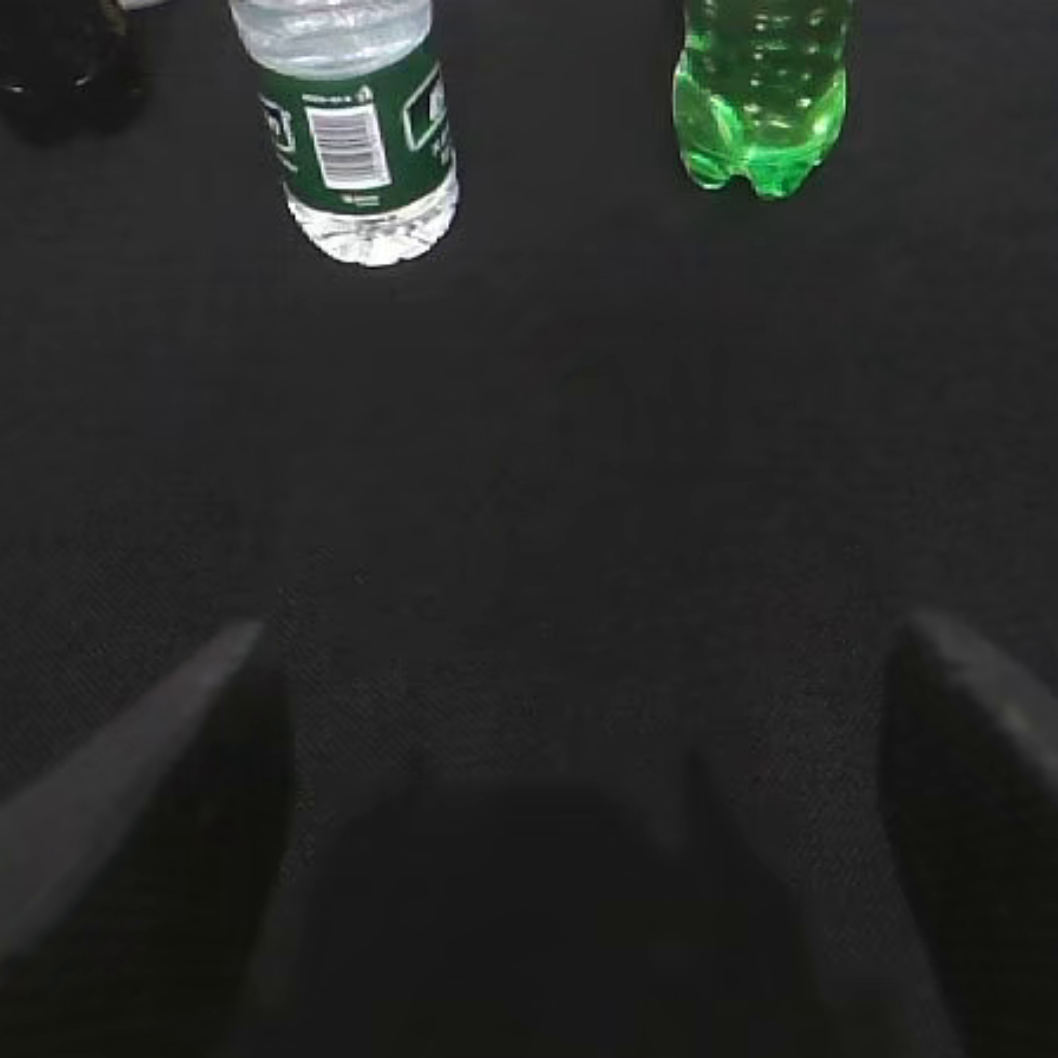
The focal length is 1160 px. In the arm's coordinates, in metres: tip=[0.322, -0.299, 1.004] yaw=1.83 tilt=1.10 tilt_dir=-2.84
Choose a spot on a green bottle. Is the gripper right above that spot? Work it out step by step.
Green bottle: at (768, 62)
Going straight down, the gripper lands at: (648, 1047)
Gap right in the image: about 0.054 m
Gap up in the image: about 0.270 m
Image right, in the arm's axes = (cos(yaw), sin(yaw)) = (cos(1.83), sin(1.83)) = (-0.256, 0.967)
Image up, in the arm's axes = (-sin(yaw), cos(yaw)) = (-0.967, -0.256)
Move = gap right * image right + gap up * image up = 0.054 * (-0.256, 0.967) + 0.270 * (-0.967, -0.256) = (-0.275, -0.017) m
Goal = tip + move = (0.322, -0.299) + (-0.275, -0.017) = (0.047, -0.316) m
Distance to move = sqrt((-0.275)^2 + (-0.017)^2) = 0.276 m
Lined up (within 0.02 m)? 0.276 >= 0.02, so no
